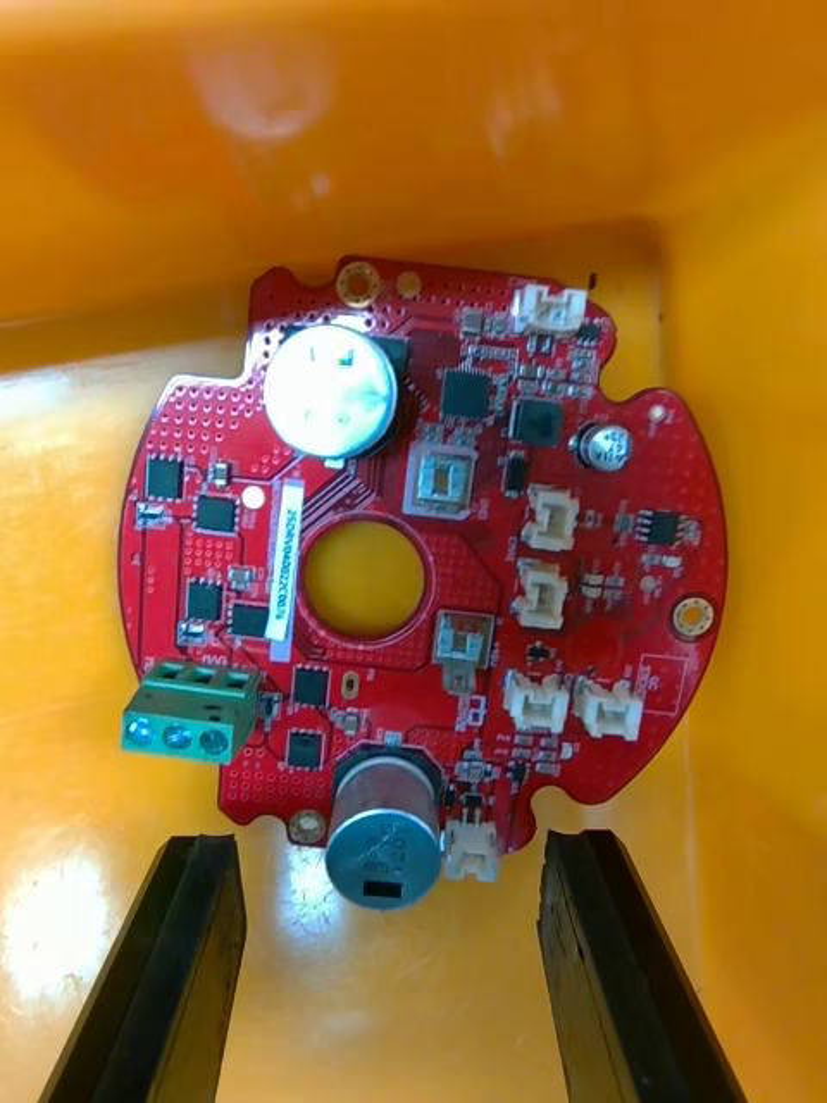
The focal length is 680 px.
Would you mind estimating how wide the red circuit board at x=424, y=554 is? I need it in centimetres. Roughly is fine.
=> 8
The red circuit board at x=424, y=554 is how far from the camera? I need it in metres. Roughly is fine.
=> 0.10
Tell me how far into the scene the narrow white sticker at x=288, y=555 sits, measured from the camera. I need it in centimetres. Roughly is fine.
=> 10
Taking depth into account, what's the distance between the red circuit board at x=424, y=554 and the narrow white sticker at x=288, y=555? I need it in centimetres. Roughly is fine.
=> 2
